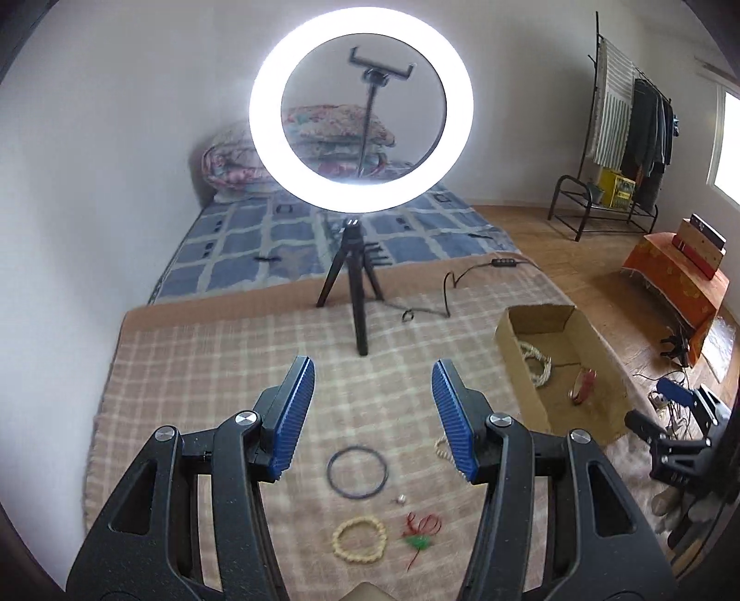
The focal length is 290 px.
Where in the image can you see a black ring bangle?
(356, 472)

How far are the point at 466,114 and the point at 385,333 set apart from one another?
350 mm

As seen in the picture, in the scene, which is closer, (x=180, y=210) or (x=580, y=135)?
(x=180, y=210)

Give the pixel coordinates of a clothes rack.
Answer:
(620, 139)

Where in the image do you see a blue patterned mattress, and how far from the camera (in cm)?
(287, 241), 72.9 cm

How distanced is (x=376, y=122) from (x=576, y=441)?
3.606ft

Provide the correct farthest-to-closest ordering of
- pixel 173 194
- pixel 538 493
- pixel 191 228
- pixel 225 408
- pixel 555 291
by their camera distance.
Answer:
pixel 191 228, pixel 173 194, pixel 555 291, pixel 225 408, pixel 538 493

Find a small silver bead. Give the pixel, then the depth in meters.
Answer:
(401, 498), 0.260 meters

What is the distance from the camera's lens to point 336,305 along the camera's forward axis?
51.8 cm

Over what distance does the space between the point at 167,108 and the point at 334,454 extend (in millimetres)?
1004

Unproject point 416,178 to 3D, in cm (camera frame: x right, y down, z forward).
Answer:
(5.6, -14.2, 33.4)

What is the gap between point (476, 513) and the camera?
9.43 inches

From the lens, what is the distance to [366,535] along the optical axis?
227 millimetres

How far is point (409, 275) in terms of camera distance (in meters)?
0.59

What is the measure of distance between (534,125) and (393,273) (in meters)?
1.80

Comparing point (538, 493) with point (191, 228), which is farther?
point (191, 228)

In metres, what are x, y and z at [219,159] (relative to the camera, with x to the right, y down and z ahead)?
(-0.547, -0.478, 0.848)

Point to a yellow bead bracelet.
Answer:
(359,540)

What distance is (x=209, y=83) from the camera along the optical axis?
889mm

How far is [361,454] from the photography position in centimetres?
30.8

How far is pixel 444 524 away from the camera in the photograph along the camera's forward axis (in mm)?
234

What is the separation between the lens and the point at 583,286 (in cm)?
113.5

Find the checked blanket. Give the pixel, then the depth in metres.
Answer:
[208,370], 0.387 metres
